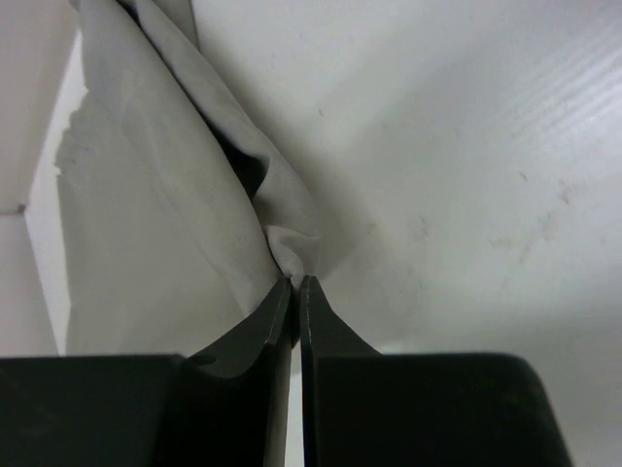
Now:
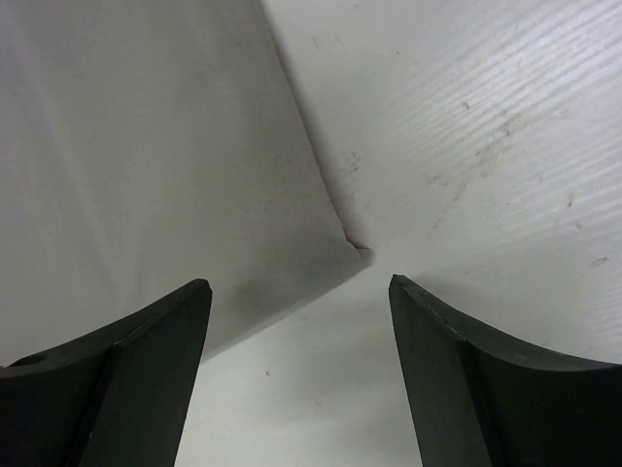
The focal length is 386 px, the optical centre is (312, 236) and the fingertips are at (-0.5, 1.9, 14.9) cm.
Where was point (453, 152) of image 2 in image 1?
[515, 217]
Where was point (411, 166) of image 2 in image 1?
[476, 230]
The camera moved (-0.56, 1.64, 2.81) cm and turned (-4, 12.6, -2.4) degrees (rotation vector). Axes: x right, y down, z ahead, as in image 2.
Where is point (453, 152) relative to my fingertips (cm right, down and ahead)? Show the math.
Match in image 1: (515, 217)
Lens distortion: small
With the camera's turn undone = (515, 217) rotated by (4, -12.6, 2.4) degrees = (418, 199)
Shift in y = 199 - 152 = 47 px
Pixels from centre = 199 - 236 = -37 px
Depth = (focal length · move down - pixels from centre · move ahead) / shift = (386 · 1.64 - (-37) · 2.81) / 47 = (633.04 - (-103.97)) / 47 = 737.01 / 47 = 15.7 cm
Right of the camera = (x - centre x) · depth / focal length = (453 - 312) · 15.7 / 386 = 5.7 cm
Down from the camera = (y - centre y) · depth / focal length = (152 - 236) · 15.7 / 386 = -3.4 cm
Offset = (right, down, depth) - fingertips = (5.7, -3.4, 15.7) - (-0.5, 1.9, 14.9) = (6.2, -5.3, 0.8) cm
Between the fingers? no
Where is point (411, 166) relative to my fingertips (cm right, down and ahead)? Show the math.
Match in image 1: (476, 230)
Lens distortion: small
With the camera's turn undone = (476, 230) rotated by (4, -12.6, 2.4) degrees = (384, 209)
Shift in y = 209 - 166 = 43 px
Pixels from centre = 209 - 236 = -27 px
Depth = (focal length · move down - pixels from centre · move ahead) / shift = (386 · 1.64 - (-27) · 2.81) / 43 = (633.04 - (-75.87)) / 43 = 708.91 / 43 = 16.5 cm
Right of the camera = (x - centre x) · depth / focal length = (411 - 312) · 16.5 / 386 = 4.2 cm
Down from the camera = (y - centre y) · depth / focal length = (166 - 236) · 16.5 / 386 = -3.0 cm
Offset = (right, down, depth) - fingertips = (4.2, -3.0, 16.5) - (-0.5, 1.9, 14.9) = (4.7, -4.9, 1.6) cm
Between the fingers? no
